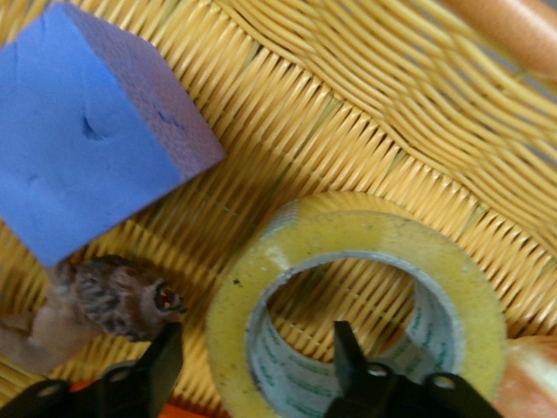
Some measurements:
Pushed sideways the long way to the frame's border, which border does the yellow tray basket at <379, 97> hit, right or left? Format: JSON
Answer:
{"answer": "left"}
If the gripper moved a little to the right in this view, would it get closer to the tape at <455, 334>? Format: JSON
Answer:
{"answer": "yes"}
